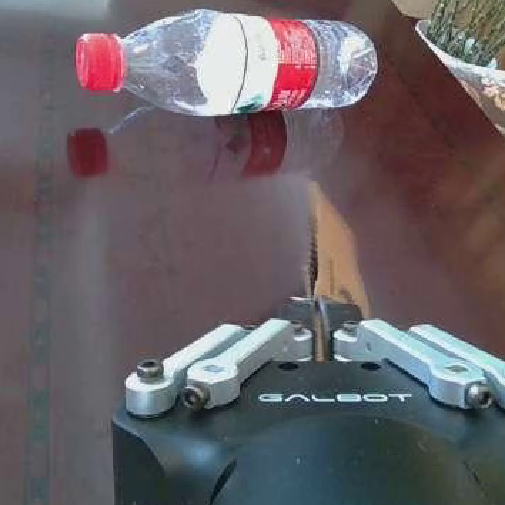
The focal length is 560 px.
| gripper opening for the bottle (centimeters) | 6.2 |
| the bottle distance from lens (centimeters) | 33.5 |
